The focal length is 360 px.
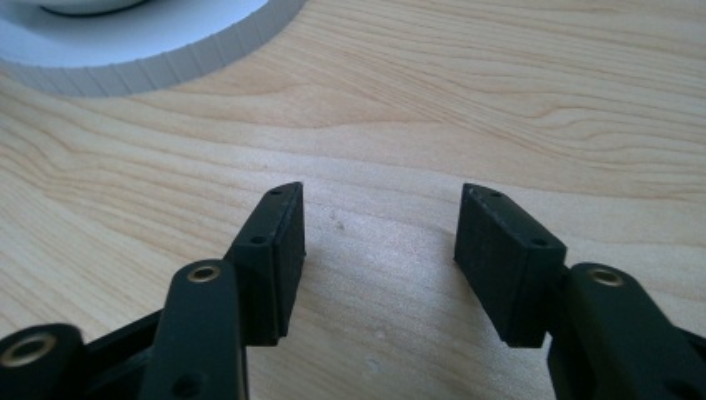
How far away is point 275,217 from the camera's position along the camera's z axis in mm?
77

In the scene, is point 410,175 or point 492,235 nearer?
point 492,235

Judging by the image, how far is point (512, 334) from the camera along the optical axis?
0.072 m

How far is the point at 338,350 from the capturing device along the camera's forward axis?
97mm

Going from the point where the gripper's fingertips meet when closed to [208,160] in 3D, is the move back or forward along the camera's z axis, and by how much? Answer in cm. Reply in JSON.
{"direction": "forward", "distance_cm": 1.9}

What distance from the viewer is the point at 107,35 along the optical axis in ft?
0.494

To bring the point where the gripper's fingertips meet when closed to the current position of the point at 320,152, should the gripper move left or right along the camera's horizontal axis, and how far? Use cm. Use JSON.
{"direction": "left", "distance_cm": 2.0}

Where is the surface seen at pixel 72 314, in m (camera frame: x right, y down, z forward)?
(-0.082, 0.034, 0.105)

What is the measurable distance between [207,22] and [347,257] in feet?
0.382

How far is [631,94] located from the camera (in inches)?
5.47

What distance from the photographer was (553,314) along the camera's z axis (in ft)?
0.224

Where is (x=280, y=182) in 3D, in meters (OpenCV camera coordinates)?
(-0.025, -0.006, 0.125)

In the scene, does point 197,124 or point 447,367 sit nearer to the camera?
point 447,367

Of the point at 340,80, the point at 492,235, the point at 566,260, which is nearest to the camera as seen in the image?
the point at 492,235

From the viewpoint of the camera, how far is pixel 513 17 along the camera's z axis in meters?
0.166

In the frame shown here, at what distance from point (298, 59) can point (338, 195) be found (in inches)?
2.86

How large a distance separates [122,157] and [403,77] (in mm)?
113

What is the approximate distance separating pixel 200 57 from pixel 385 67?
77 millimetres

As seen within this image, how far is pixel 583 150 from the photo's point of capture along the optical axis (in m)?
0.126

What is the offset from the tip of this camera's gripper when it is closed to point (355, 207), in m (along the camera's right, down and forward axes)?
(-0.008, -0.004, 0.006)

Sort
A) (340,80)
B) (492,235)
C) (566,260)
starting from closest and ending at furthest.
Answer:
1. (492,235)
2. (566,260)
3. (340,80)

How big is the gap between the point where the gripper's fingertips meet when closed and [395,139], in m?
0.036

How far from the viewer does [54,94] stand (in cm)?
15.4

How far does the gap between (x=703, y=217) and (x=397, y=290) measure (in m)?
0.099

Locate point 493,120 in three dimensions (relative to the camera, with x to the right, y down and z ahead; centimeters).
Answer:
(5.3, -2.9, 13.5)

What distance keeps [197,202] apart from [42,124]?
82 mm

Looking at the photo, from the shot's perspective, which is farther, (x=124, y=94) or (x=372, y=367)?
(x=124, y=94)
